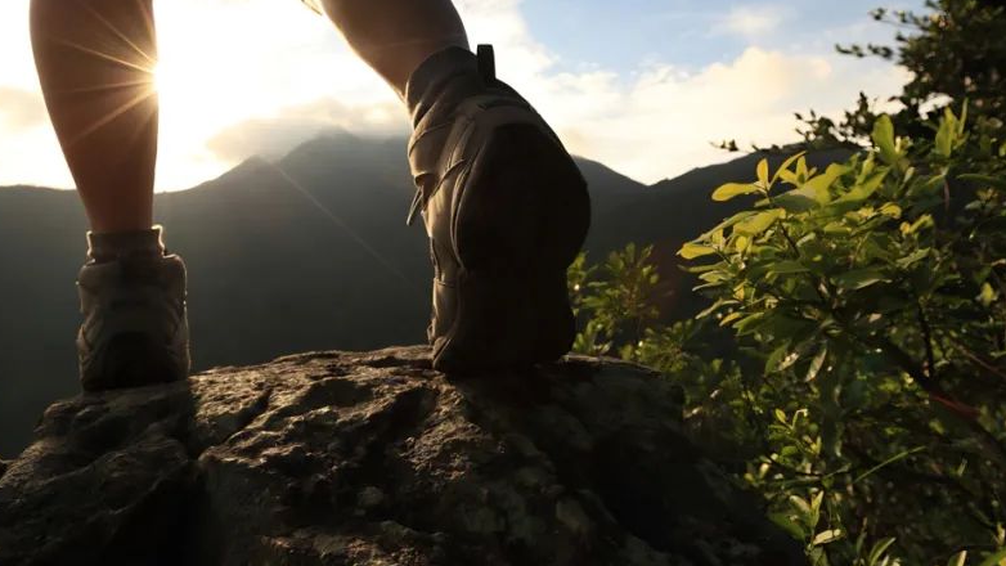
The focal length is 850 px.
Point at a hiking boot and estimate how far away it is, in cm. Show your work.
Position in the image: (493, 219)
Edge pixels: (465, 49), (515, 367)
Size in the image = √((515 - 465)² + (367 - 49)²) = 322 px
True size ≈ 25.0 cm
Depth = focal length × true size / size in the image = 850 × 25.0 / 322 = 66.0 cm
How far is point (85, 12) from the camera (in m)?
0.798
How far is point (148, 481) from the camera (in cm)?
61.3
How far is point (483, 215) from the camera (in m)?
0.633
